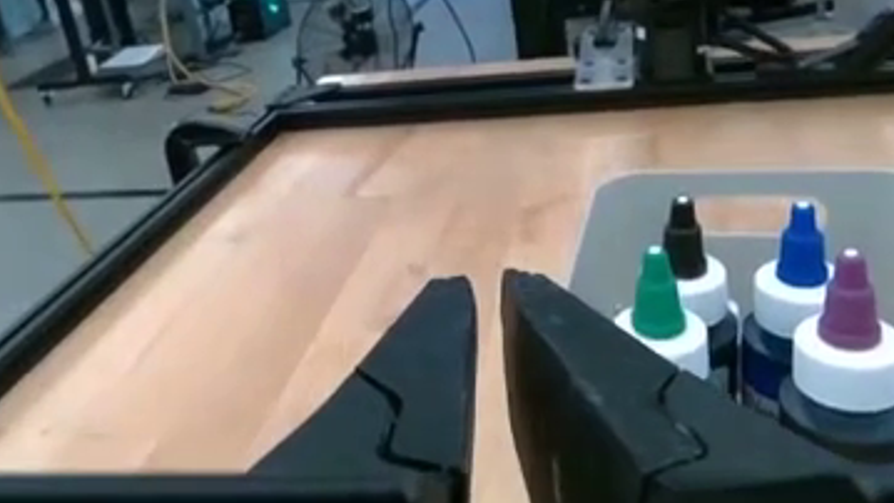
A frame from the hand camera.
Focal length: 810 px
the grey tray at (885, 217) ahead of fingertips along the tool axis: 212 mm
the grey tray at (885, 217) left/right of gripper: right
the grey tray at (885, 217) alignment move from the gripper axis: 192 mm right and 86 mm down
